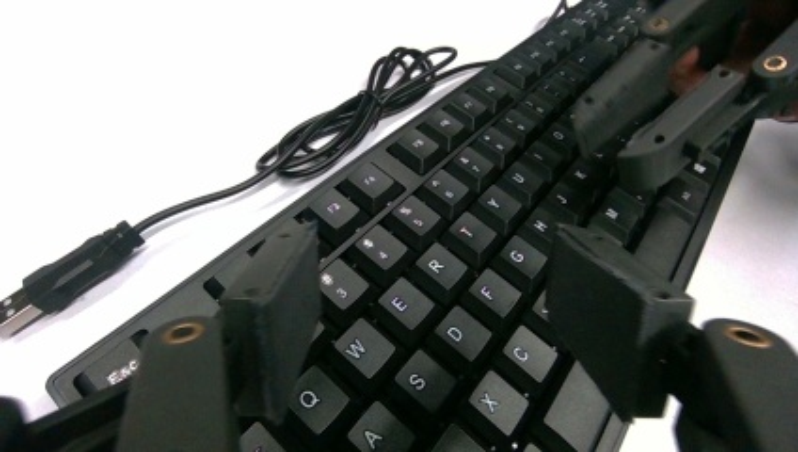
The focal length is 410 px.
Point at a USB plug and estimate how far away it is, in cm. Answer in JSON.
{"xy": [64, 277], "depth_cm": 12.8}
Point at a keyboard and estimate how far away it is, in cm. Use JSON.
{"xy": [441, 371], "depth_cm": 11.8}
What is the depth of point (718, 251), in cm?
18.6
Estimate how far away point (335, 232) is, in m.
0.14
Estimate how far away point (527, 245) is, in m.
0.15
